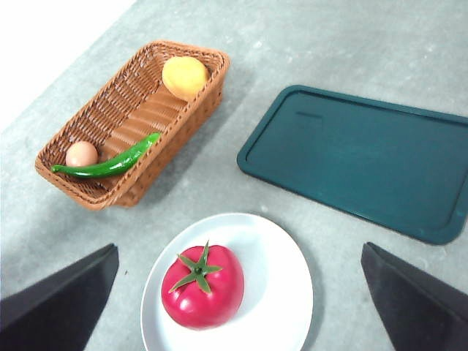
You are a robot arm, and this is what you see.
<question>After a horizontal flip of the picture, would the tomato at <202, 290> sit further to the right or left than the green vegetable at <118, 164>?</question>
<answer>Left</answer>
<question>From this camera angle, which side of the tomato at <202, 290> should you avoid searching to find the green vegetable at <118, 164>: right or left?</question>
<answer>Right</answer>
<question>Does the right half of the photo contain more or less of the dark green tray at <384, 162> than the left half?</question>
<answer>More</answer>
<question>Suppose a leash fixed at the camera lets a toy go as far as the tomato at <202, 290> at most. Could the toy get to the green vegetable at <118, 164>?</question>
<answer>No</answer>
